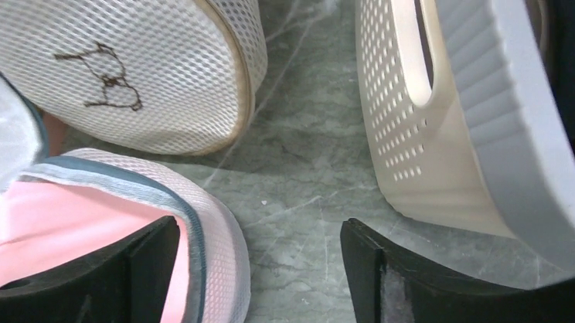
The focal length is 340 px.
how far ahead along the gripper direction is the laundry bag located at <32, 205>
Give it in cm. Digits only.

2.9

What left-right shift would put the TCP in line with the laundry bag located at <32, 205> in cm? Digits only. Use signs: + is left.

+12.9

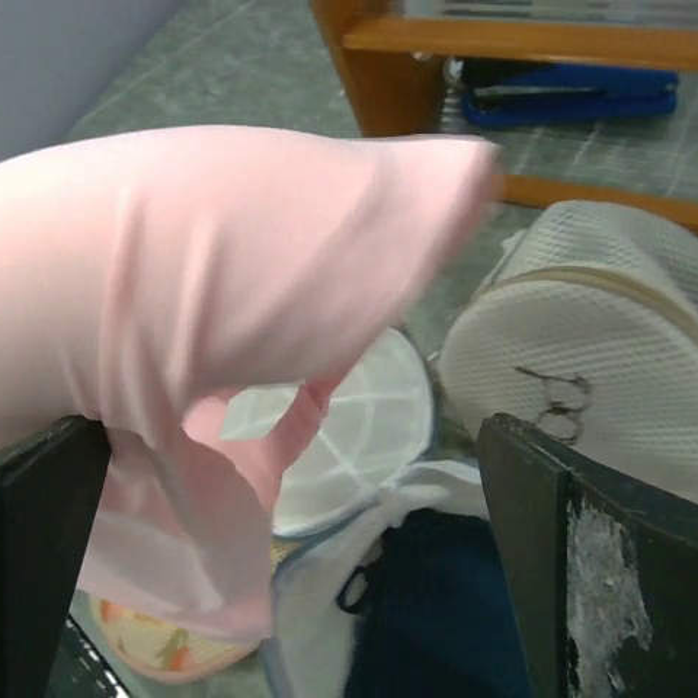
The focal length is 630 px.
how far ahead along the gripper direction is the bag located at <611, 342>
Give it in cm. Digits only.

10.7

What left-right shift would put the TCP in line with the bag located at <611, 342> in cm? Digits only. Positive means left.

-14.1

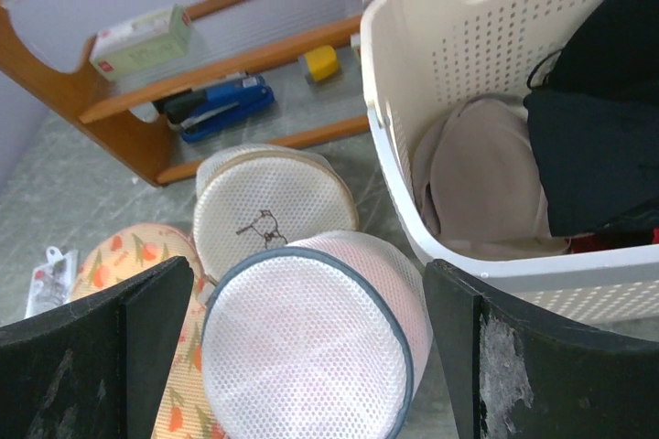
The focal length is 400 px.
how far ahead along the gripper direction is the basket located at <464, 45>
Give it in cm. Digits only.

27.7

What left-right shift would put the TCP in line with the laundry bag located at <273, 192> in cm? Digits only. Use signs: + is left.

+4.0

